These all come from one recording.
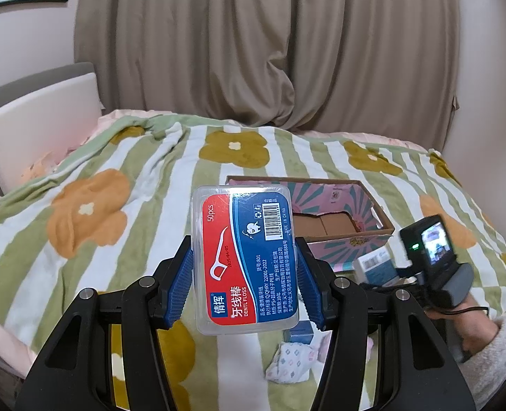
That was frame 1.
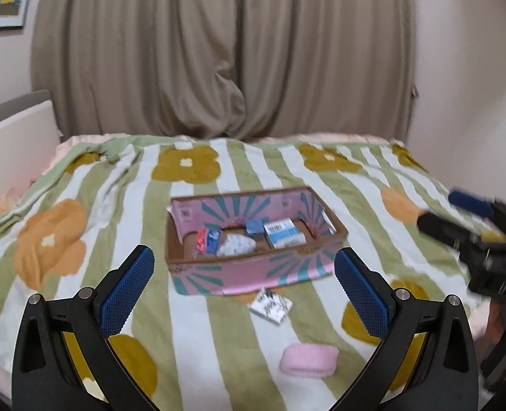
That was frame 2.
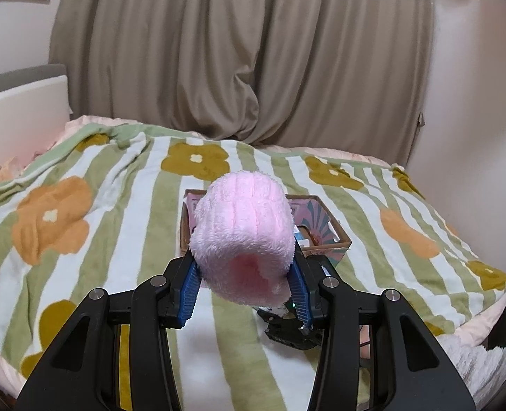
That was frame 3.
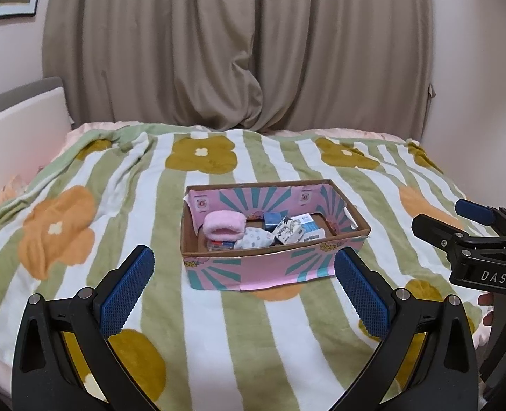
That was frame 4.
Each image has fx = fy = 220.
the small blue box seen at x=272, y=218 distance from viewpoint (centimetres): 47.6
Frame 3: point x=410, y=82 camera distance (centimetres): 89.4
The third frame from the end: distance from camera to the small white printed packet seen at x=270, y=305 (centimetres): 36.5
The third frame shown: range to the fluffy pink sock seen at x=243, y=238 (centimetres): 9.4
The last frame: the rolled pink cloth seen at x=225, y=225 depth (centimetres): 40.1
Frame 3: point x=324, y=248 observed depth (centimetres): 39.7
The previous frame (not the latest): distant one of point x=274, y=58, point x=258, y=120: point x=258, y=120
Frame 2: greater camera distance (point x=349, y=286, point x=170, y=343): point x=170, y=343
